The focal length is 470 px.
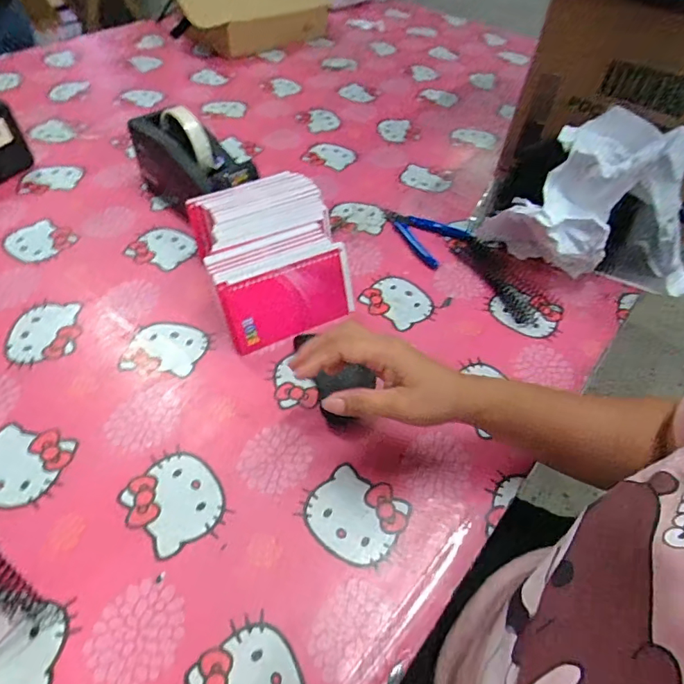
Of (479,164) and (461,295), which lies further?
(479,164)

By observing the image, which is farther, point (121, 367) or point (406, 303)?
point (406, 303)

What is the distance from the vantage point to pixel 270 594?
0.356 metres

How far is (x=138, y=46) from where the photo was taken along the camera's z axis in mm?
1001

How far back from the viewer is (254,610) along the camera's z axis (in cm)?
34.9

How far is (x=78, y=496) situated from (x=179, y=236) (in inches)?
13.48

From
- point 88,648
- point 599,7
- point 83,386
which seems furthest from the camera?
point 599,7

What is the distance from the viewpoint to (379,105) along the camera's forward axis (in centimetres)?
88.9

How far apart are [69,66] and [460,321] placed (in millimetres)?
970

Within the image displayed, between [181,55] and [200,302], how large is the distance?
0.731 meters

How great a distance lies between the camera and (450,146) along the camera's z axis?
0.813m

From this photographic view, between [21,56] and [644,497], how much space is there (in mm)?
1213

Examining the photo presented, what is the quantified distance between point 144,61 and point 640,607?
116.8cm

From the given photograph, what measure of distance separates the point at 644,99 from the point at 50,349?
741 mm

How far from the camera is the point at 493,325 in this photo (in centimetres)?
54.6

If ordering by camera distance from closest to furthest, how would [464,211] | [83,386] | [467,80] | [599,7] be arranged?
1. [83,386]
2. [599,7]
3. [464,211]
4. [467,80]

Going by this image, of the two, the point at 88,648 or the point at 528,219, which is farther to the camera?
the point at 528,219

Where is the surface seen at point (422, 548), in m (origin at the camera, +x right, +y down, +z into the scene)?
(0.066, 0.168, 0.386)

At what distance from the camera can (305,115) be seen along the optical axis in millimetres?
847

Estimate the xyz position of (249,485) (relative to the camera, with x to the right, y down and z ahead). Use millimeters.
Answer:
(-80, 124, 410)

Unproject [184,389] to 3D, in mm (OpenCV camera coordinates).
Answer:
(-155, 47, 468)

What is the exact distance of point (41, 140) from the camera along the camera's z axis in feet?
2.466

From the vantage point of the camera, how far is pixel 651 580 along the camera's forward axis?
0.226 meters
